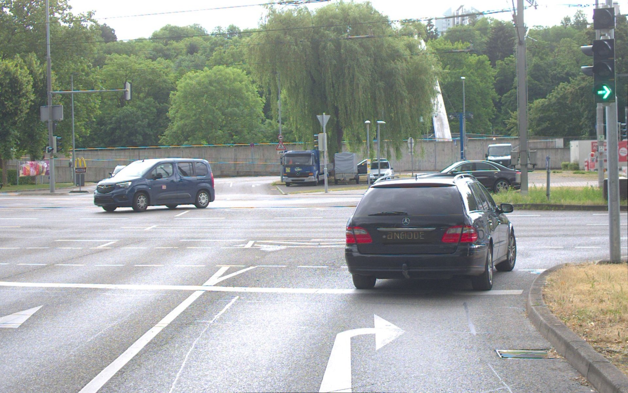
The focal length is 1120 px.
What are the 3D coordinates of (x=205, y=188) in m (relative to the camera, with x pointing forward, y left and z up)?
(38.89, 3.68, 0.12)

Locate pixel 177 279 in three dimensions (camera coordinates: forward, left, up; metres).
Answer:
(16.47, 1.97, -1.27)

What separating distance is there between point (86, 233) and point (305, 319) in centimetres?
1693

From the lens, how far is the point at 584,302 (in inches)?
474

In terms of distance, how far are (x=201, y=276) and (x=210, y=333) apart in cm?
604

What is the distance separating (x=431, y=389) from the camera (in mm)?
8259

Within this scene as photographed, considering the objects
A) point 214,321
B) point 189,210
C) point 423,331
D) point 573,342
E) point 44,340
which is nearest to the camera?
point 573,342

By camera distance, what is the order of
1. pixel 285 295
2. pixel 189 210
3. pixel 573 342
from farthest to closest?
1. pixel 189 210
2. pixel 285 295
3. pixel 573 342

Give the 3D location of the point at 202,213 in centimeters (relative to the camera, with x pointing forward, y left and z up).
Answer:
(3524, 343, -66)

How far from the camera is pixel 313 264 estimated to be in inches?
736

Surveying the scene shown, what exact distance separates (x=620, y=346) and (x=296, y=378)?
3.11 m

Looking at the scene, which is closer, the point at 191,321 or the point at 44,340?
the point at 44,340

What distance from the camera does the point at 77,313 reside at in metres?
12.4

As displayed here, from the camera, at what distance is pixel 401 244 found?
44.4 ft

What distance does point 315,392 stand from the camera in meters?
8.00

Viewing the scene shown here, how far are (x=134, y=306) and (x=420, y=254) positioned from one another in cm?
345

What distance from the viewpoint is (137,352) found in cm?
971

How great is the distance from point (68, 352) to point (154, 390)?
186cm

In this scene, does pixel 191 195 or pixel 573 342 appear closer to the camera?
pixel 573 342

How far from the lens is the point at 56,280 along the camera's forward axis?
16506 mm

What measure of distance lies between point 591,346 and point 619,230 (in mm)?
16937

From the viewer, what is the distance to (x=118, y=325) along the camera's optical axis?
37.8 feet
